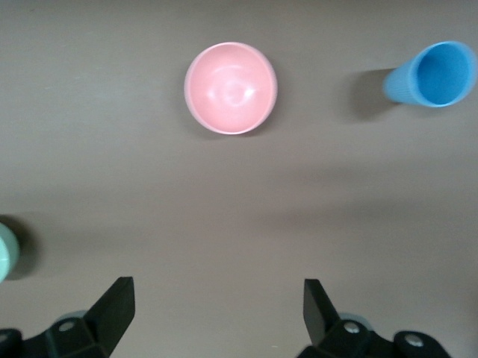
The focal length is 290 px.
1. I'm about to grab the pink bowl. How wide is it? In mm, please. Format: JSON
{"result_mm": 141}
